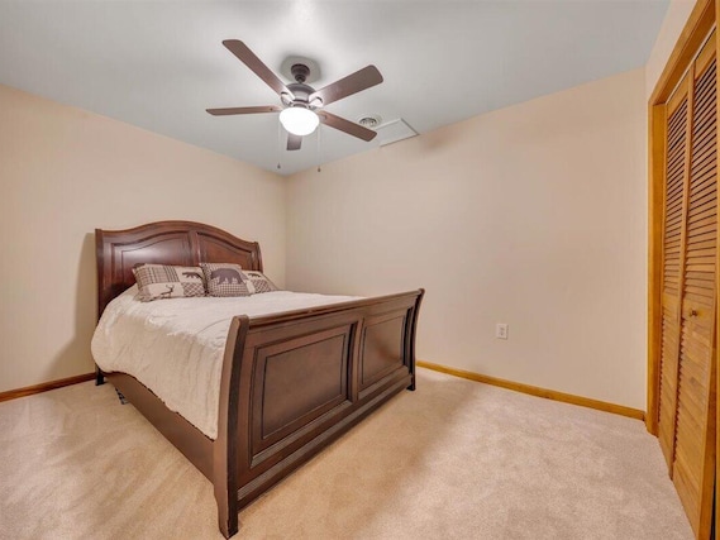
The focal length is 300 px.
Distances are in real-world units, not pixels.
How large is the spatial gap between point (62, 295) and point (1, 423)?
3.22 feet

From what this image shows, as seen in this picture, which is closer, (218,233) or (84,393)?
(84,393)

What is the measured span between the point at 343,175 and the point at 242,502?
3.23 meters

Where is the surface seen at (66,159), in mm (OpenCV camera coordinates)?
(-2447, -914, 2411)

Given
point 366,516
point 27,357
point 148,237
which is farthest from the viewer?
point 148,237

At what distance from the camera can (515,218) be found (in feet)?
8.40

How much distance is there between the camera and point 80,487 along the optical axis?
132 centimetres

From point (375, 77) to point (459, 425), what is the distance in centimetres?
210

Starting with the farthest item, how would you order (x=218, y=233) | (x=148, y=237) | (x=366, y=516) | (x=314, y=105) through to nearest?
(x=218, y=233) > (x=148, y=237) > (x=314, y=105) > (x=366, y=516)

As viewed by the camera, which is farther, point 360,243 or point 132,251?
point 360,243

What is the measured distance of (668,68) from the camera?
5.22 feet

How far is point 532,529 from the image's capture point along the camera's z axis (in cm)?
124

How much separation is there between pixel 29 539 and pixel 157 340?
0.82 meters

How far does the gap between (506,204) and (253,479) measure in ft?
8.44

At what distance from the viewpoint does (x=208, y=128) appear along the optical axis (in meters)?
2.85

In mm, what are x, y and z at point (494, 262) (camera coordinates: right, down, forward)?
(1132, -65, 2662)

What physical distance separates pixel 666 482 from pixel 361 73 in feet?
8.07

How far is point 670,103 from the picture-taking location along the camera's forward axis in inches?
70.6

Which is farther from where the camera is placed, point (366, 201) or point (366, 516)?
point (366, 201)

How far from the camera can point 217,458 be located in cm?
116

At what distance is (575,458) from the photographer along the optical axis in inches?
66.4

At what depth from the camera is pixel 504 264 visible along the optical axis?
103 inches

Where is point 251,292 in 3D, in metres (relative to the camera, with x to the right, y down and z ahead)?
(-1.08, 0.22, 2.94)
